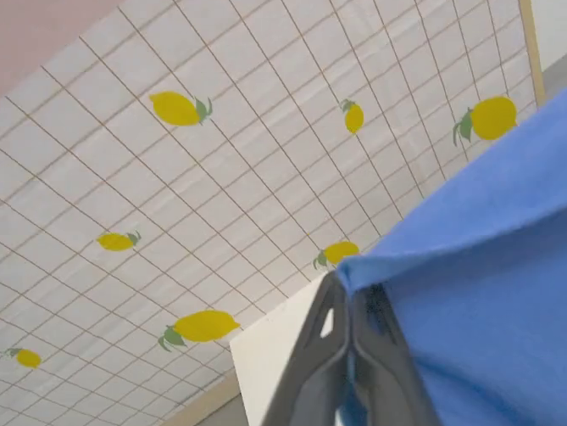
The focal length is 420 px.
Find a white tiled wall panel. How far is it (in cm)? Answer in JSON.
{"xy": [133, 176], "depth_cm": 52.4}
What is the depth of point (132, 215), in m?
0.55
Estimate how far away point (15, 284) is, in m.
0.54
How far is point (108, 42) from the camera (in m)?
0.44
